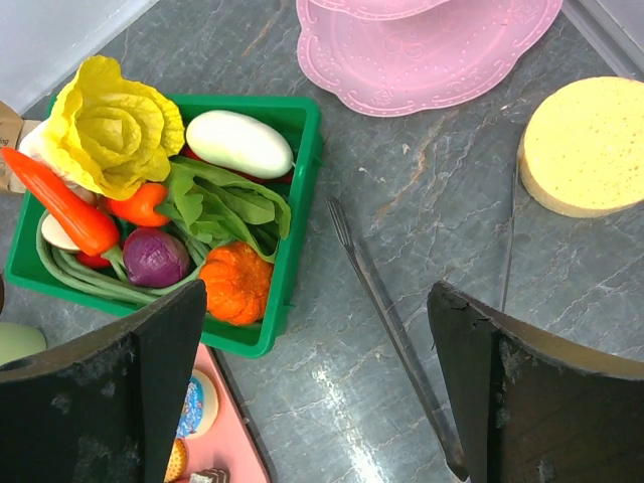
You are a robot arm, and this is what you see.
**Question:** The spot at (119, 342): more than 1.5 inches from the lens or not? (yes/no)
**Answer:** Yes.

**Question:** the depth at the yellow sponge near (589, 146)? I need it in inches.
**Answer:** 12.0 inches.

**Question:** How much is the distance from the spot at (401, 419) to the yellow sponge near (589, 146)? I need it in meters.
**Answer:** 0.279 meters.

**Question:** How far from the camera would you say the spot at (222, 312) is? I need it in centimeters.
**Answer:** 35.5 centimeters.

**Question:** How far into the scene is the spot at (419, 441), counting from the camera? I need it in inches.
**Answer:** 13.9 inches.

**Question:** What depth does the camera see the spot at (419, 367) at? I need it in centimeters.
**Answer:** 36.2 centimeters.

